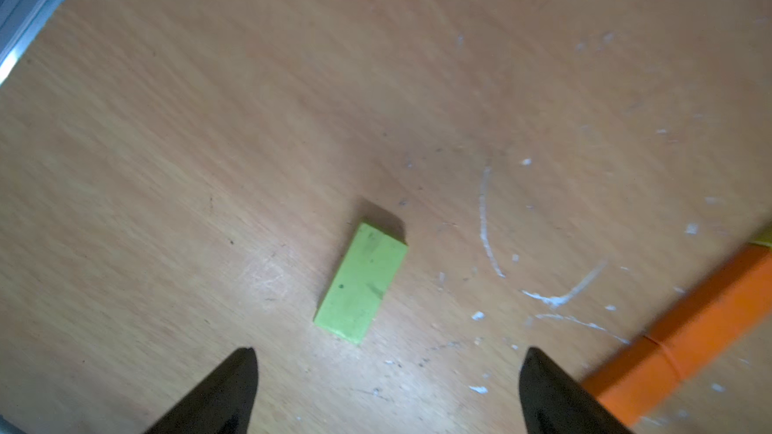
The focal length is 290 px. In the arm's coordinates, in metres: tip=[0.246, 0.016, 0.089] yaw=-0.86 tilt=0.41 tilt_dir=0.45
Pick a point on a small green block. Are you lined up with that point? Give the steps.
Small green block: pixel (375, 253)
Going straight down, the gripper lands at: (366, 282)
Gap right in the image ≈ 0.006 m
Gap up in the image ≈ 0.016 m
Image right, in the arm's axes = (cos(yaw), sin(yaw)) = (cos(-0.86), sin(-0.86)) = (0.652, -0.758)
Image up, in the arm's axes = (-sin(yaw), cos(yaw)) = (0.758, 0.652)
Move = gap right × image right + gap up × image up = 0.006 × (0.652, -0.758) + 0.016 × (0.758, 0.652) = (0.016, 0.006) m
Target = tip + move = (0.246, 0.016) + (0.016, 0.006) = (0.262, 0.022) m
Length of the move = √(0.016² + 0.006²) = 0.017 m
Lined up (within 0.02 m)? 0.017 < 0.02, so yes
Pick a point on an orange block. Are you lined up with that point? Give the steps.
Orange block: pixel (638, 378)
Going straight down, the gripper lands at: (366, 282)
Gap right in the image ≈ 0.171 m
Gap up in the image ≈ -0.064 m
Image right, in the arm's axes = (cos(yaw), sin(yaw)) = (cos(-0.86), sin(-0.86)) = (0.652, -0.758)
Image up, in the arm's axes = (-sin(yaw), cos(yaw)) = (0.758, 0.652)
Move = gap right × image right + gap up × image up = 0.171 × (0.652, -0.758) + (-0.064) × (0.758, 0.652) = (0.063, -0.171) m
Target = tip + move = (0.246, 0.016) + (0.063, -0.171) = (0.309, -0.155) m
Length of the move = √(0.063² + (-0.171)²) = 0.182 m
Lined up (within 0.02 m)? 0.182 ≥ 0.02, so no
